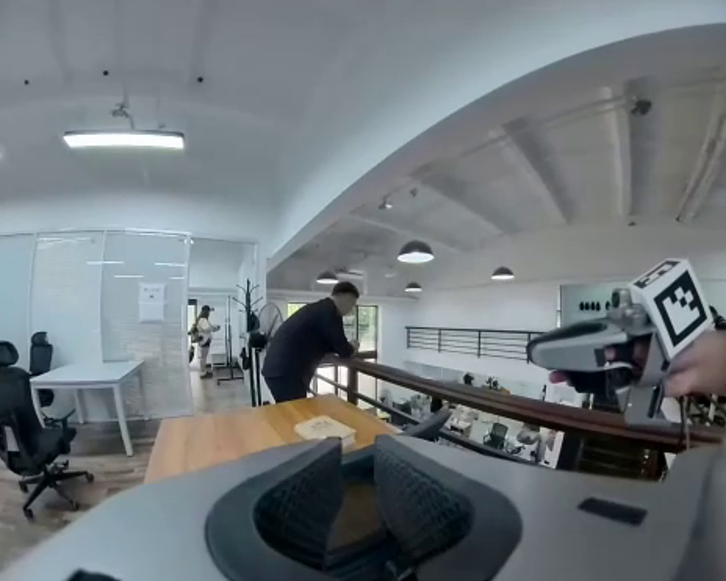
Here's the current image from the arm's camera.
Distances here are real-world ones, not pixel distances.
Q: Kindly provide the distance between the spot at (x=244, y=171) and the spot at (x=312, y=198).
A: 5.9 feet.
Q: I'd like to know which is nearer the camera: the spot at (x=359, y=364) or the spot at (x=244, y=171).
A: The spot at (x=359, y=364).
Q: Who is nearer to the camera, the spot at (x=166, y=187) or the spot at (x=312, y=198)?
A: The spot at (x=312, y=198).
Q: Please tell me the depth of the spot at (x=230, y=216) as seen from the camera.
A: 9.7 feet.
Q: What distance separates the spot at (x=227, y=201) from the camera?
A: 9.7 feet.
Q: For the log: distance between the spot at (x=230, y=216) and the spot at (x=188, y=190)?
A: 2.2 feet.
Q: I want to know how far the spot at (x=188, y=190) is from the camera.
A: 8.6 feet.
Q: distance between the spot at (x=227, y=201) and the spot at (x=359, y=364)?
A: 9.6 feet.
